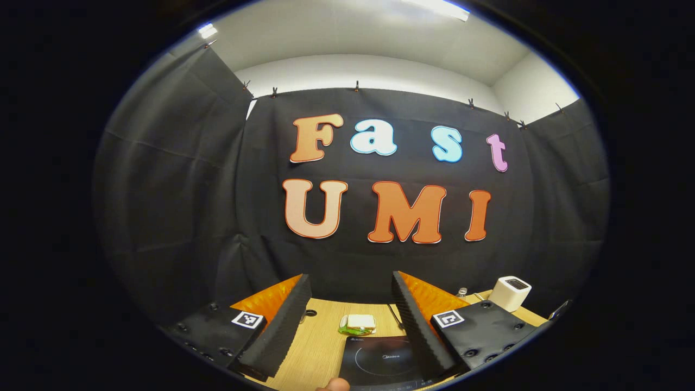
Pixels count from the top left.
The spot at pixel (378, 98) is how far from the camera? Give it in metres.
The estimated depth of the spot at pixel (378, 98) from the camera is 0.862m.

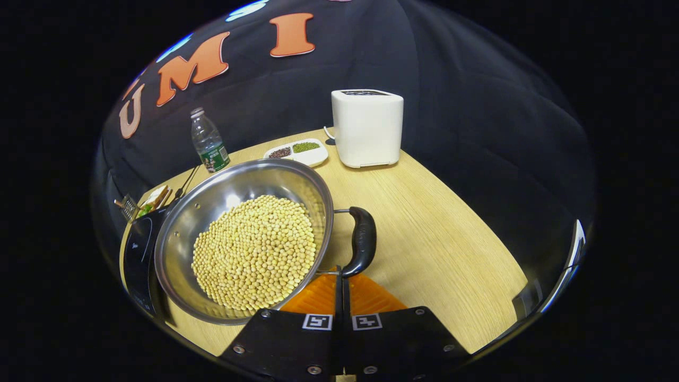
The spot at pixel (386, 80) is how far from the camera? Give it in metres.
The estimated depth of the spot at pixel (386, 80) from the camera is 0.528m.

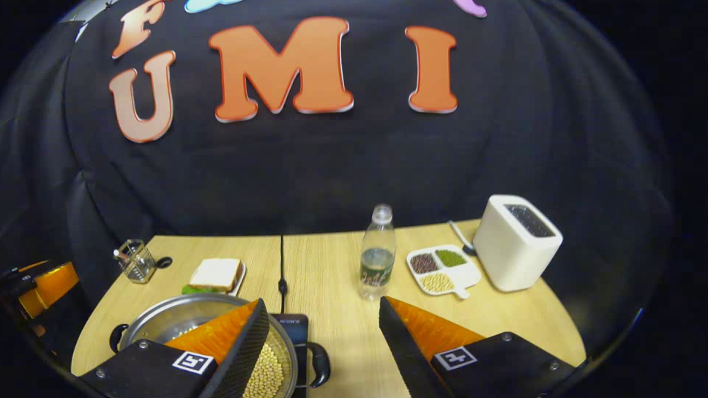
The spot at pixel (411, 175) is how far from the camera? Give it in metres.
The estimated depth of the spot at pixel (411, 175) from the camera is 0.706m.

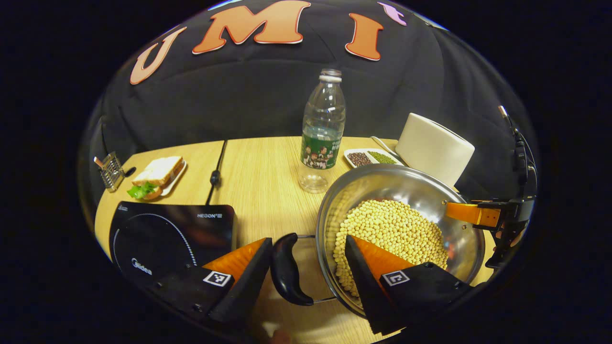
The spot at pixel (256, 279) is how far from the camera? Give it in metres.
The estimated depth of the spot at pixel (256, 279) from the camera is 0.083m.

